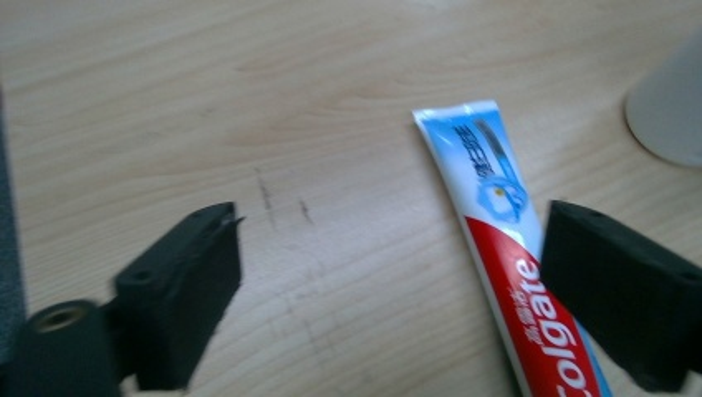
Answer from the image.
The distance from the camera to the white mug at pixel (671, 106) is 20.1 cm.
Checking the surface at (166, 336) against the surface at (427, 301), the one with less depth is the surface at (166, 336).
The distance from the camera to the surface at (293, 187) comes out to 22.5 cm.
